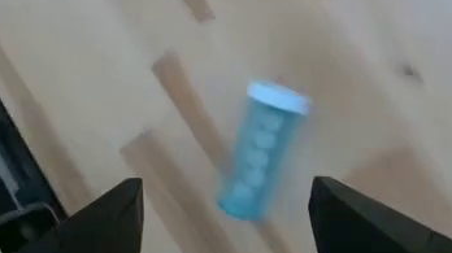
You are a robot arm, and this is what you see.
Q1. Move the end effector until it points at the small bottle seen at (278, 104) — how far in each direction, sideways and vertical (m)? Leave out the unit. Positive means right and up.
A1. [+0.026, +0.001]

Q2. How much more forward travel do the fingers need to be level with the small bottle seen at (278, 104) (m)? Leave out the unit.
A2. 0.072

